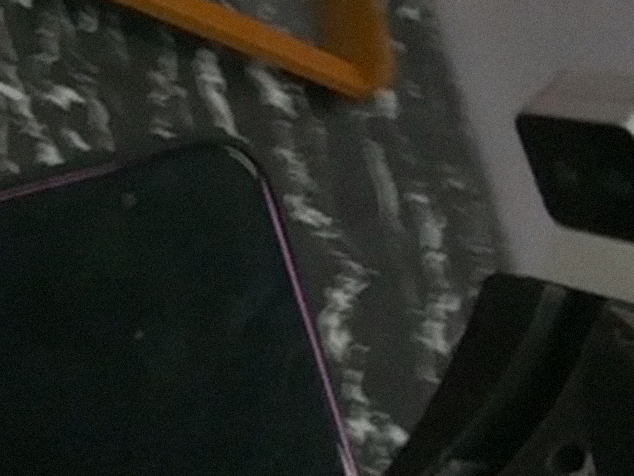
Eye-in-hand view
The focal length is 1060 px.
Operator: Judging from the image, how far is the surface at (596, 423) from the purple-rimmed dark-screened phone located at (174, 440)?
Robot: Going straight from the surface at (596, 423) to the purple-rimmed dark-screened phone located at (174, 440) covers 8.7 centimetres.
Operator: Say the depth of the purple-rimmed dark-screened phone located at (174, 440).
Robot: From the viewpoint of this photo, the purple-rimmed dark-screened phone located at (174, 440) is 20.2 centimetres away.
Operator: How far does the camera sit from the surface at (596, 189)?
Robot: From where the picture was taken, the surface at (596, 189) is about 27.6 centimetres away.
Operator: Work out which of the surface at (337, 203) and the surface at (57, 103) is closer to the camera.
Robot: Looking at the surface at (337, 203) and the surface at (57, 103), the camera sits closer to the surface at (57, 103).
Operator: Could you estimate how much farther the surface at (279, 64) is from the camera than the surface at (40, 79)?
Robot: The depth offset of the surface at (279, 64) relative to the surface at (40, 79) is 11.9 centimetres.
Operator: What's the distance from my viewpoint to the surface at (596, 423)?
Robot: The surface at (596, 423) lies at roughly 14.5 centimetres from the camera.
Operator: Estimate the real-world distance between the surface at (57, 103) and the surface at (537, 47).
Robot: The direct distance between the surface at (57, 103) and the surface at (537, 47) works out to 45.1 centimetres.
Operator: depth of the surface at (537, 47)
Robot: The surface at (537, 47) appears at a camera distance of 80.5 centimetres.
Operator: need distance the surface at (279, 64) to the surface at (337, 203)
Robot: The distance from the surface at (279, 64) to the surface at (337, 203) is 9.2 centimetres.
